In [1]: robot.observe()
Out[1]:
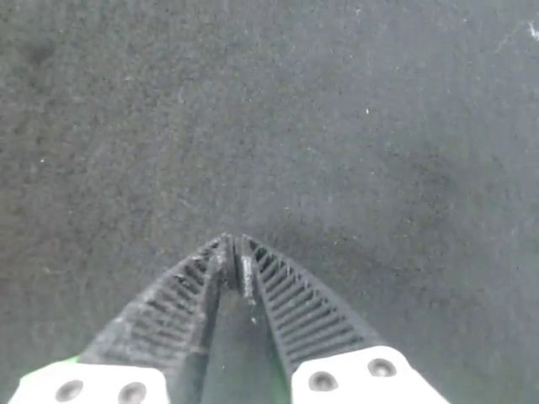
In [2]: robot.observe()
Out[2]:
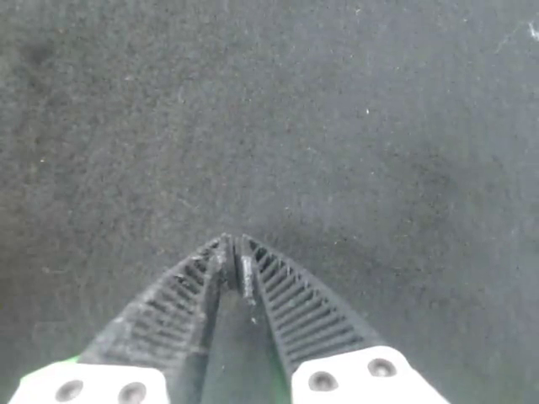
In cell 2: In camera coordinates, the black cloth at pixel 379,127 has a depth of 0.17 metres.
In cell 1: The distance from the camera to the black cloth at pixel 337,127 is 0.17 metres.
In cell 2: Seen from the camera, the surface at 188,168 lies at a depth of 0.15 metres.
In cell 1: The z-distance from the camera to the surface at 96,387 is 0.07 metres.
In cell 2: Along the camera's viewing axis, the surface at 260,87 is 0.16 metres out.
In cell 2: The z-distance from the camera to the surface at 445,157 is 0.17 metres.
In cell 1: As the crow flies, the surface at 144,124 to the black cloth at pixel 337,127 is 0.08 metres.
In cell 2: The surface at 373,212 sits 0.16 metres from the camera.
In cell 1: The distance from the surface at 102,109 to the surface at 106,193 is 0.03 metres.
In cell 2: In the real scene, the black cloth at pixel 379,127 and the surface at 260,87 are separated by 0.06 metres, point to point.
